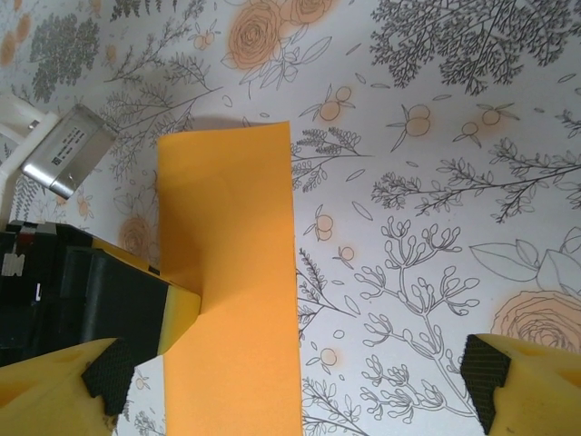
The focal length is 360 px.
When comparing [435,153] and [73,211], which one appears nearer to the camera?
[435,153]

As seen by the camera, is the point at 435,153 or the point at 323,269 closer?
the point at 435,153

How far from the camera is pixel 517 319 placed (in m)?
0.142

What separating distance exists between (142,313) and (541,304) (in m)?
0.173

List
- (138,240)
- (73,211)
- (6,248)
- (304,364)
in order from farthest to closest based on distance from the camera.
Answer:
(73,211), (138,240), (304,364), (6,248)

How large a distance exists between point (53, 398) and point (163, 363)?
0.652 ft

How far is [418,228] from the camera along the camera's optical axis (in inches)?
6.46

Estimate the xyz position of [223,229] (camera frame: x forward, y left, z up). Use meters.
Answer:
(0.224, 0.044, -0.007)

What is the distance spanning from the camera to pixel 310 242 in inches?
7.59

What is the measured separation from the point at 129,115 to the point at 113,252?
4.73 inches

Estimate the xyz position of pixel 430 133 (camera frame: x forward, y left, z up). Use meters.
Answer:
(0.163, -0.064, 0.039)

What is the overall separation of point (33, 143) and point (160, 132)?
10.7 cm

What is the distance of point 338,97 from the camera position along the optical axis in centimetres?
18.8

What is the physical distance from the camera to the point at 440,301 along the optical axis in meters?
0.158

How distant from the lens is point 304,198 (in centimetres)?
19.6

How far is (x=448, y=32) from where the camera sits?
16.1 cm

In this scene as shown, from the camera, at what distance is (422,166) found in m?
0.164

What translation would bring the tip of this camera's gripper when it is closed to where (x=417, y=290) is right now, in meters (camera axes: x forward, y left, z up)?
(0.070, -0.056, 0.002)

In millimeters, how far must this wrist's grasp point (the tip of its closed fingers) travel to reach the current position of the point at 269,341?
116

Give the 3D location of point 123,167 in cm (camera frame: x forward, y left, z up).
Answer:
(28.1, 13.5, 4.0)

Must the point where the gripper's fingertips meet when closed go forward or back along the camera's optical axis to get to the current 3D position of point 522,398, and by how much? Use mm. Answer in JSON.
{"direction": "back", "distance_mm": 22}

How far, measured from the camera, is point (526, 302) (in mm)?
141

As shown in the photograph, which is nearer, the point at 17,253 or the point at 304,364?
the point at 17,253

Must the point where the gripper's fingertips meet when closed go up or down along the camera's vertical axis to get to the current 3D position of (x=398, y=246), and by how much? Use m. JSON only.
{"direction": "up", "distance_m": 0.022}

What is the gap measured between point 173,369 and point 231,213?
0.115 m

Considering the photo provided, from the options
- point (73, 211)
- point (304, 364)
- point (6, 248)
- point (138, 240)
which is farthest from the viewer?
point (73, 211)

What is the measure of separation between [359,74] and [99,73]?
244mm
